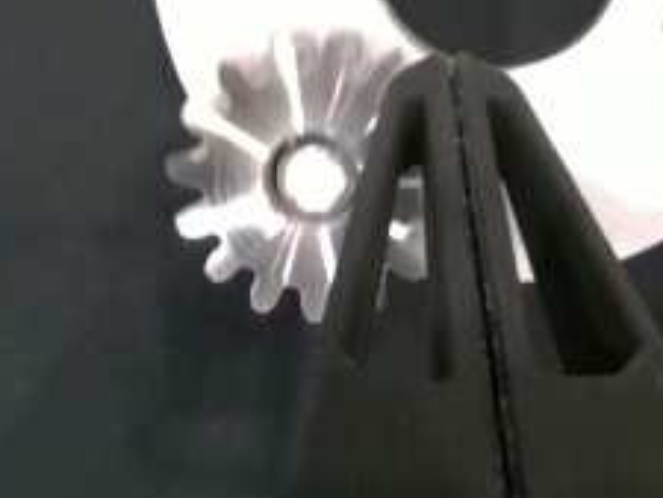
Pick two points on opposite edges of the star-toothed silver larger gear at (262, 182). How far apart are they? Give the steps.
Actual span ~ 4.8 cm
Opposite edges: (232, 274), (312, 33)
Apparent span = sqrt((312 - 232)**2 + (274 - 33)**2) = 254 px
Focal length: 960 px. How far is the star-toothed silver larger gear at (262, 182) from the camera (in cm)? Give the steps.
Distance from the camera = focal length * actual span / apparent span = 960 * 4.8 / 254 = 18.1 cm
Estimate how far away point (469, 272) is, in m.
0.089
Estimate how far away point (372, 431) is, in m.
0.073
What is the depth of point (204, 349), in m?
0.209
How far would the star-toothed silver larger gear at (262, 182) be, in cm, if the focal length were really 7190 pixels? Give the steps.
Distance from the camera = focal length * actual span / apparent span = 7190 * 4.8 / 254 = 135.9 cm
